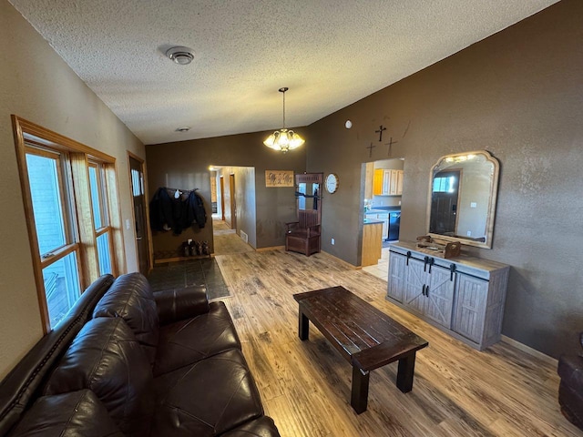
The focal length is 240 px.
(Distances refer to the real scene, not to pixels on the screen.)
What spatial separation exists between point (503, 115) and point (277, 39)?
7.48 feet

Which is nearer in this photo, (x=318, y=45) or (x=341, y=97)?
(x=318, y=45)

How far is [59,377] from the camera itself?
0.98 metres

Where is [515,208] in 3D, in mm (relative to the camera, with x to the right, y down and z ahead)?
(2160, -101, 2348)

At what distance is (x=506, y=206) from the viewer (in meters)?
2.41

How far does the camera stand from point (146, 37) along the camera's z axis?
1387 mm

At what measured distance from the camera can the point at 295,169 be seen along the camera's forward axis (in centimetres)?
595

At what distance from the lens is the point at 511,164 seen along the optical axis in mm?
2361

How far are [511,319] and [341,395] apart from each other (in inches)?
76.0

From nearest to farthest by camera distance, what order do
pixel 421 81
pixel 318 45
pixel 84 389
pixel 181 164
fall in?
pixel 84 389 < pixel 318 45 < pixel 421 81 < pixel 181 164

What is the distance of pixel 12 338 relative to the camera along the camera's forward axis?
1.00 metres

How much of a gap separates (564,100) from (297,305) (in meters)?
3.28

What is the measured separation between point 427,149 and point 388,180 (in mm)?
3638

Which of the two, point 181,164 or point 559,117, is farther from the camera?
point 181,164

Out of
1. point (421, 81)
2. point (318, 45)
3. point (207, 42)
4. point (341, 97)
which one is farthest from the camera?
point (341, 97)

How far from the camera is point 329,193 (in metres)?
5.27

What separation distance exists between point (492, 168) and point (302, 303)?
2366 mm

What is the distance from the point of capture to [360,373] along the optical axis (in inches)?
65.3

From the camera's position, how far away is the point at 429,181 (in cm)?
314

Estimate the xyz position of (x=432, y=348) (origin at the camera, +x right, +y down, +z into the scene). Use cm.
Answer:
(138, 127, 238)

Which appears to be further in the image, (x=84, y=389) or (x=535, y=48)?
(x=535, y=48)

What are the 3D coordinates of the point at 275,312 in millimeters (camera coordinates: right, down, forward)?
(-199, 1177, 3035)

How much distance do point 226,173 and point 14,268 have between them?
26.4 ft
